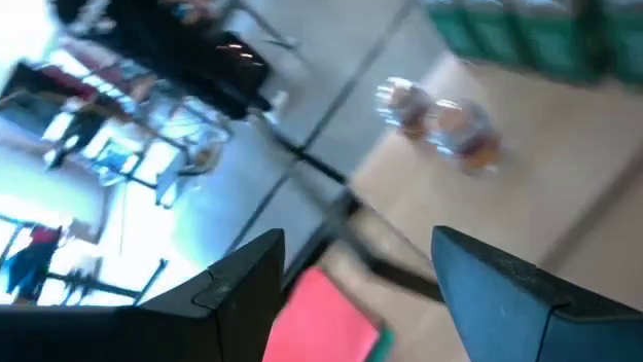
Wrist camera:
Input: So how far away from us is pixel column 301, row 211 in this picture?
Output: 1.83 metres
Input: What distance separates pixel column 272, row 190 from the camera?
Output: 2.14 metres
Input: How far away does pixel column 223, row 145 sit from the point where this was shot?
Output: 3.02 metres
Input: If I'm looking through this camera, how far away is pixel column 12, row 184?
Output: 3.24 metres
